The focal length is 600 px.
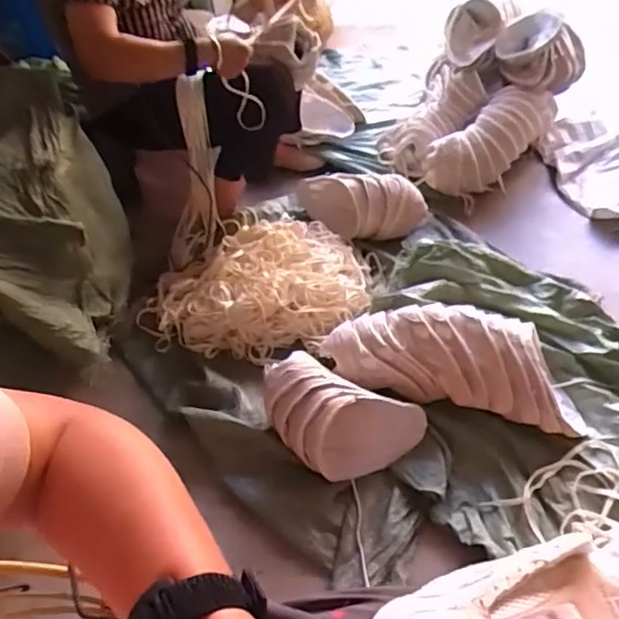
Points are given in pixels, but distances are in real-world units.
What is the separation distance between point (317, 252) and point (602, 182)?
833 millimetres

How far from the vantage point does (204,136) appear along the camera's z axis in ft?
4.171

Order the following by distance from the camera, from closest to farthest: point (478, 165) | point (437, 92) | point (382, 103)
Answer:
point (478, 165), point (437, 92), point (382, 103)

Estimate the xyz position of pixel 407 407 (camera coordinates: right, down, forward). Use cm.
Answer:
(16.6, 16.6, 101.0)

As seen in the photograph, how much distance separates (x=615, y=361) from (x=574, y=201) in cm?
56.0

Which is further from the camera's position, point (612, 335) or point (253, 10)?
point (253, 10)

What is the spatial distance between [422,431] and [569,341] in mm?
360

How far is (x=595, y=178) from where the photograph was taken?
5.185 ft

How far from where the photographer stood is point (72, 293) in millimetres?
973

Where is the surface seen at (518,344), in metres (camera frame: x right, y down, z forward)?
(0.362, 0.061, 1.031)

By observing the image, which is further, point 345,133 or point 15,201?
point 345,133

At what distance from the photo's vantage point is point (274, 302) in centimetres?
118.9

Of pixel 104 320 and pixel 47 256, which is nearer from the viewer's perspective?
pixel 47 256

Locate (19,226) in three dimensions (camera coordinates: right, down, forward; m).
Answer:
(-0.429, -0.123, 0.883)

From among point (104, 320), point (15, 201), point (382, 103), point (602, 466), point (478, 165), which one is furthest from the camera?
point (382, 103)

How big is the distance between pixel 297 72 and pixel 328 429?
761 mm

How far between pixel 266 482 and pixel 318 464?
90mm

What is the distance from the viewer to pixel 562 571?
0.443 m

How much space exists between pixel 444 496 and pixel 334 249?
0.573 metres

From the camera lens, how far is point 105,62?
1.040m

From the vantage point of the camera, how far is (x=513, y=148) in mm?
1504

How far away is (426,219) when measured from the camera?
143.0 centimetres

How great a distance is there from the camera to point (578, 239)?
4.731ft
